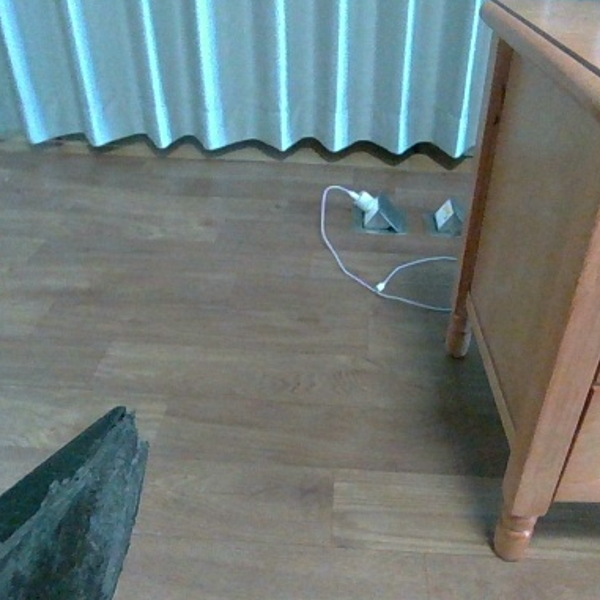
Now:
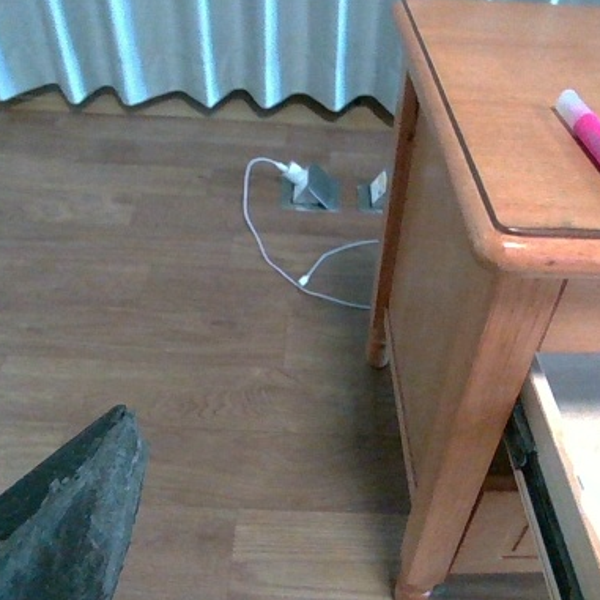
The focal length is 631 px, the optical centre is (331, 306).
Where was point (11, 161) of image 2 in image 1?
[106, 194]
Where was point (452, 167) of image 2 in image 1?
[568, 69]
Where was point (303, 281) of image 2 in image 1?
[379, 287]
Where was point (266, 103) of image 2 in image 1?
[335, 147]
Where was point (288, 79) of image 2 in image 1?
[355, 127]
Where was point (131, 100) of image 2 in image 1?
[212, 145]
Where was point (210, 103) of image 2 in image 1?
[283, 147]
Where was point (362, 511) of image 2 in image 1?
[454, 473]
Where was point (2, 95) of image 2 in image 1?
[97, 141]
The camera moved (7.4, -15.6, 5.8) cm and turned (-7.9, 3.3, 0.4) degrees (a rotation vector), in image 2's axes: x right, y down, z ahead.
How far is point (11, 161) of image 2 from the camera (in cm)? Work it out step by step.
In image 1: (106, 194)
Lens distortion: small
Corrected for the turn = (106, 194) rotated by (7.9, -3.3, -0.4) degrees = (54, 99)
Shift in y = 99 - 161 = -62 px
Pixels from centre = 99 - 306 = -207 px
Depth = (focal length * move down - pixels from centre * move ahead) / shift = (631 * (-15.6) - (-207) * 5.8) / (-62) = (-9843.6 - (-1200.6)) / (-62) = -8643 / (-62) = 139.4 cm
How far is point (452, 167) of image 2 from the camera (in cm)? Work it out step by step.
In image 1: (568, 69)
Lens distortion: small
Corrected for the turn = (568, 69) rotated by (7.9, -3.3, -0.4) degrees = (539, -32)
Shift in y = -32 - 167 = -199 px
Pixels from centre = -32 - 306 = -338 px
Depth = (focal length * move down - pixels from centre * move ahead) / shift = (631 * (-15.6) - (-338) * 5.8) / (-199) = (-9843.6 - (-1960.4)) / (-199) = -7883.2 / (-199) = 39.6 cm
